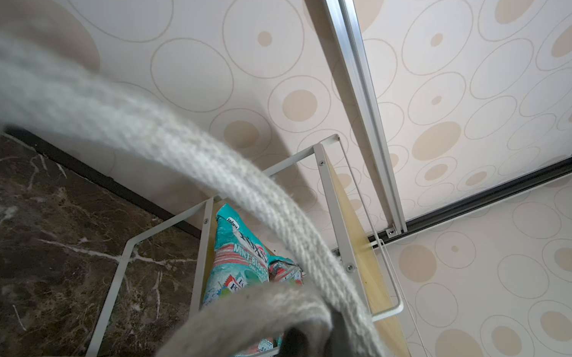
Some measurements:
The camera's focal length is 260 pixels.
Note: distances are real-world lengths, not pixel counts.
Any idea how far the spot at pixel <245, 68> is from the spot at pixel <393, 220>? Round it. 55 cm
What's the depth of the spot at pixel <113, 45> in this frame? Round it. 33 cm
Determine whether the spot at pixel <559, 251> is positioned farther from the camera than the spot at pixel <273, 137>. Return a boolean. true
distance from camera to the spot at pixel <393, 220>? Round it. 69 cm
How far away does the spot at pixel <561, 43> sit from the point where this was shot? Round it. 38 cm
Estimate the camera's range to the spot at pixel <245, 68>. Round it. 37 cm
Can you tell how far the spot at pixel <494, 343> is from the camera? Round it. 55 cm
